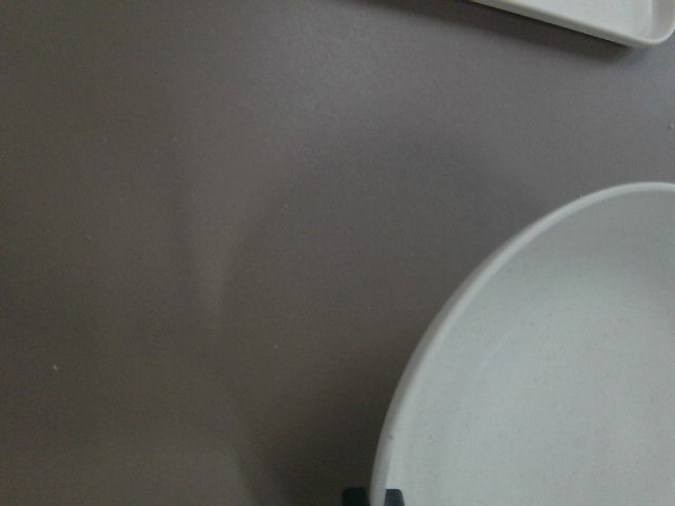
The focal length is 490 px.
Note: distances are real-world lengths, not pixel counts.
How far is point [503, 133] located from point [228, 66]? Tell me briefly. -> 13.7 cm or so.
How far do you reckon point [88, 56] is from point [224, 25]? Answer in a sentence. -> It's about 5.4 cm.
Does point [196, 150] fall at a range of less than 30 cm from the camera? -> yes
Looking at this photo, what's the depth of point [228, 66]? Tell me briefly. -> About 20.1 cm.
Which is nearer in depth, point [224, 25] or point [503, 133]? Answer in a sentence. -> Point [224, 25] sits closer.
